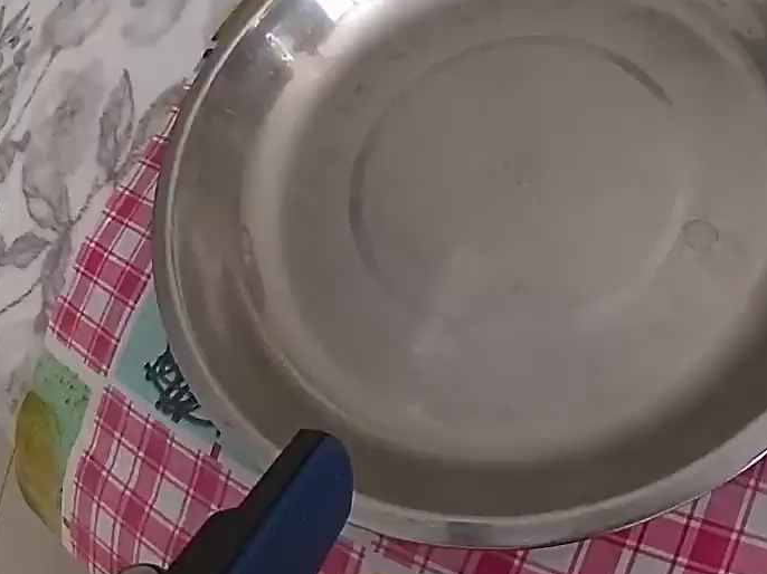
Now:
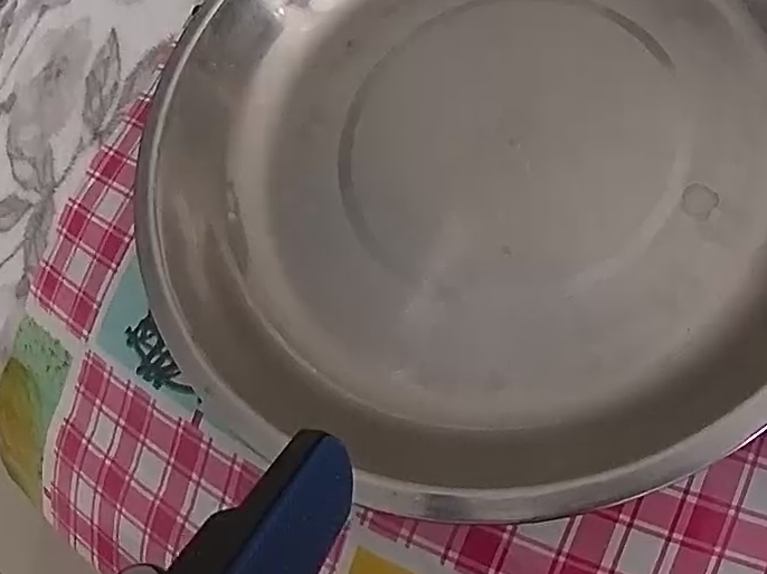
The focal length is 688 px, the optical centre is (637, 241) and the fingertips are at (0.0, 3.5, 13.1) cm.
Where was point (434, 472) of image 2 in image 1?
[448, 501]
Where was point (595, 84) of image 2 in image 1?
[597, 124]
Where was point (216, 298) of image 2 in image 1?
[234, 335]
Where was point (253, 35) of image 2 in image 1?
[264, 80]
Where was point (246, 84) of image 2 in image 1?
[258, 128]
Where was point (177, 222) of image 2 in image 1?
[194, 262]
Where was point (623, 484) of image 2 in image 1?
[628, 509]
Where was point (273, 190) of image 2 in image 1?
[286, 230]
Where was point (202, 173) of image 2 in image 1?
[217, 215]
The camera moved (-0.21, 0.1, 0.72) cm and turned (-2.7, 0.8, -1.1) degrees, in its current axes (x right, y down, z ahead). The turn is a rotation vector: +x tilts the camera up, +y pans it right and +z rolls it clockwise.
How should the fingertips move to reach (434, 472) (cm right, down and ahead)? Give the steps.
Same point in image 1: (448, 501)
Lens distortion: too large to triangulate
Depth by eye ≈ 15.0 cm
Right of the camera ≈ -4.8 cm
Down from the camera ≈ 5.4 cm
Offset = (right, down, depth) - fingertips = (-4.8, 5.4, 15.0) - (0.0, 3.5, 13.1) = (-4.8, 1.9, 1.9) cm
Between the fingers? no
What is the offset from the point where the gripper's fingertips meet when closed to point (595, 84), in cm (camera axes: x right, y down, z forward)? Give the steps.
Same point in image 1: (597, 124)
Lens distortion: small
With the camera's turn undone = (597, 124) rotated by (2.7, -0.8, 1.1) degrees = (590, 89)
Shift in x = 590 - 595 = -5 px, too small to triangulate
Depth by eye ≈ 21.4 cm
Right of the camera = (x - centre x) × depth / focal length = (595 - 637) × 21.4 / 688 = -1.3 cm
Down from the camera = (y - centre y) × depth / focal length = (84 - 241) × 21.4 / 688 = -4.9 cm
Offset = (right, down, depth) - fingertips = (-1.3, -4.9, 21.4) - (0.0, 3.5, 13.1) = (-1.3, -8.4, 8.3) cm
Between the fingers? no
